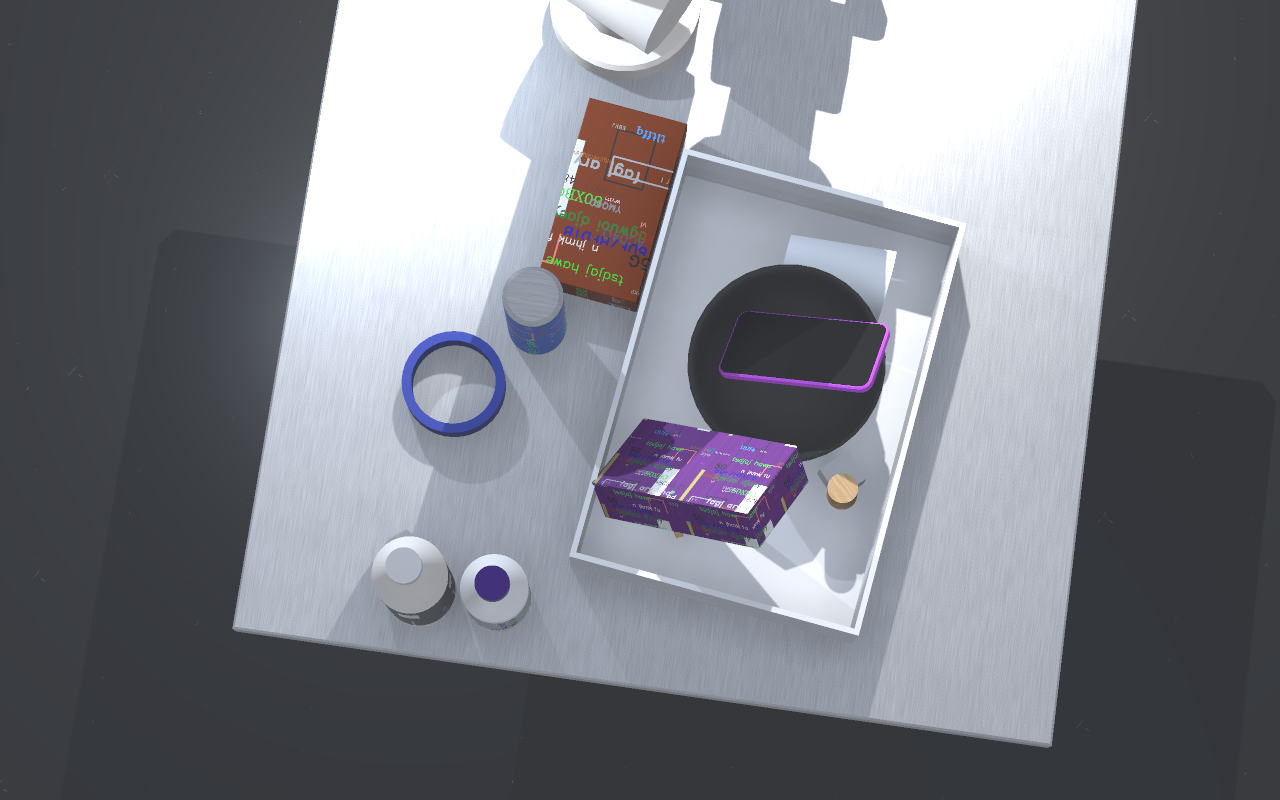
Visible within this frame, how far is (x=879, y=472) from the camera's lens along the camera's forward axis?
249.7 centimetres

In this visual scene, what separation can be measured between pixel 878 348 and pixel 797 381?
7.6 centimetres

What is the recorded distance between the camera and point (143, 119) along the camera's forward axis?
133.20 inches

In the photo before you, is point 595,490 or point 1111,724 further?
point 1111,724

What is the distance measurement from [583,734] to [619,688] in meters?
0.068

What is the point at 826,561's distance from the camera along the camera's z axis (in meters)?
2.483

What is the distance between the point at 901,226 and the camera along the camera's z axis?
2.514 m

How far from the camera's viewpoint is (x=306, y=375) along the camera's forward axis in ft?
8.243

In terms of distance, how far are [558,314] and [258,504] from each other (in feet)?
1.095

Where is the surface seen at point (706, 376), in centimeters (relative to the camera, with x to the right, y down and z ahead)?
(5.9, -2.1, 247.6)

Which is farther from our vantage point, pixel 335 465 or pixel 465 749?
pixel 465 749

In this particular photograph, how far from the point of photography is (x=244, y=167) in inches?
132.81

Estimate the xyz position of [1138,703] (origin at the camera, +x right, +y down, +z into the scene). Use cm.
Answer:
(58.7, 35.7, 326.6)

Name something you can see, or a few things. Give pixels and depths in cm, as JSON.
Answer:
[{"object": "box", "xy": [613, 203], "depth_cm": 250.3}]

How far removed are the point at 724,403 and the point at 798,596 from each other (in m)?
0.185

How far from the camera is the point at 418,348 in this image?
8.179 ft

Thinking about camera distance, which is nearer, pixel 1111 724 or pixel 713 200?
pixel 713 200

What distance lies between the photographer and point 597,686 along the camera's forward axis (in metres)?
3.265
